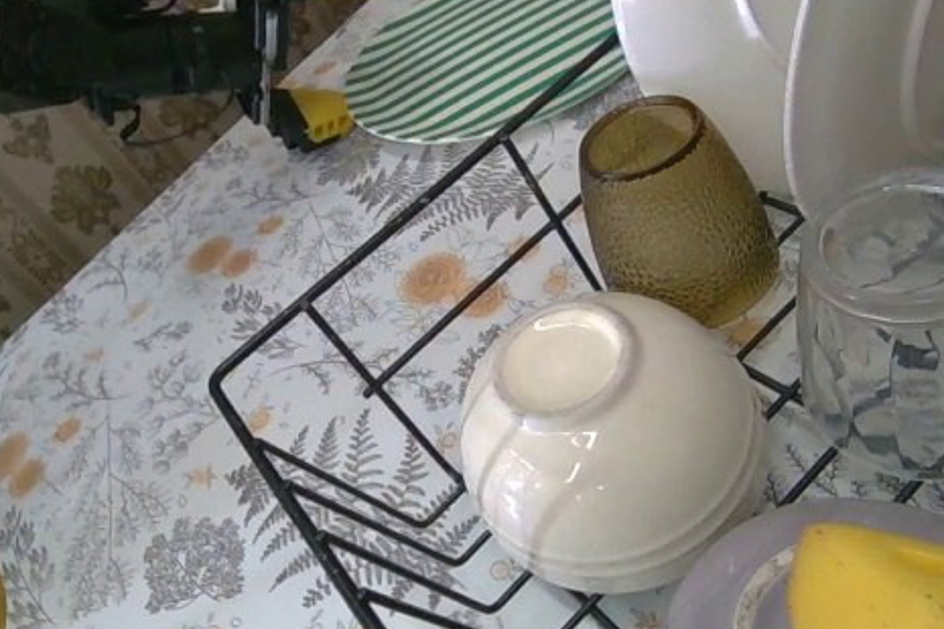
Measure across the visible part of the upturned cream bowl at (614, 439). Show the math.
Physical span ≈ 10.5 cm
Edge pixels: (500, 542), (717, 338)
Apparent span = √((717 - 500)² + (542 - 338)²) = 298 px
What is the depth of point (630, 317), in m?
0.277
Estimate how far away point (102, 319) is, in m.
0.620
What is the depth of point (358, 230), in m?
0.542
